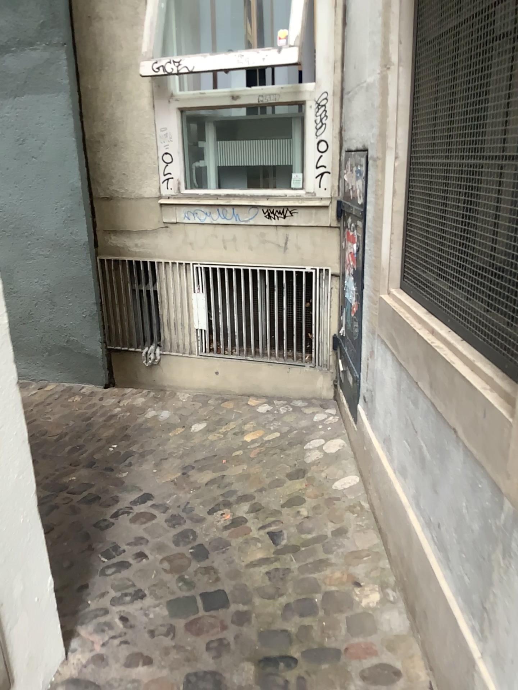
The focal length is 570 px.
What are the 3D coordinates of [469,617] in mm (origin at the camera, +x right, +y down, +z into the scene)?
(484, 640, 1310)

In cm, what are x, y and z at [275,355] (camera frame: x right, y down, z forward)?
(11, 11, 354)

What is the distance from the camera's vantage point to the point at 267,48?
11.2 ft

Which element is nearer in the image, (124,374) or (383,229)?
(383,229)

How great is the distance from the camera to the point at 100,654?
69.2 inches

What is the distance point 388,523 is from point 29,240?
2.99 m

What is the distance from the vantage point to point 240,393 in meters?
3.59

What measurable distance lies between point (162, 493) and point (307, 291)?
143cm

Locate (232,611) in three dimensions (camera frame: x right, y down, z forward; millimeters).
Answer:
(-87, 925, 1929)

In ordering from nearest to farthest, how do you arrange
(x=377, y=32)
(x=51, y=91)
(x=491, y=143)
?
1. (x=491, y=143)
2. (x=377, y=32)
3. (x=51, y=91)

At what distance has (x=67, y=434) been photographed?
132 inches

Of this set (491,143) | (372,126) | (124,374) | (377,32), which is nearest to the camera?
(491,143)

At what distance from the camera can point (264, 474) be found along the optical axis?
8.98 feet

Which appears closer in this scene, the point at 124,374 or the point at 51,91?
the point at 51,91

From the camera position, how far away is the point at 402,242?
6.72 ft

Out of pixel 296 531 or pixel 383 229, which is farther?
pixel 296 531

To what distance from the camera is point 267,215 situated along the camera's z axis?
3205 mm

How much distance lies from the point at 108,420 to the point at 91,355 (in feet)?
2.06

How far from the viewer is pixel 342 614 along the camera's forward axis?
6.17ft

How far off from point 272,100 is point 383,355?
1593 mm

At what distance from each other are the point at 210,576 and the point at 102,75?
2.78 m

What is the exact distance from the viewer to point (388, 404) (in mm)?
2119

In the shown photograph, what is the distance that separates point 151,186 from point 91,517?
1.91 metres
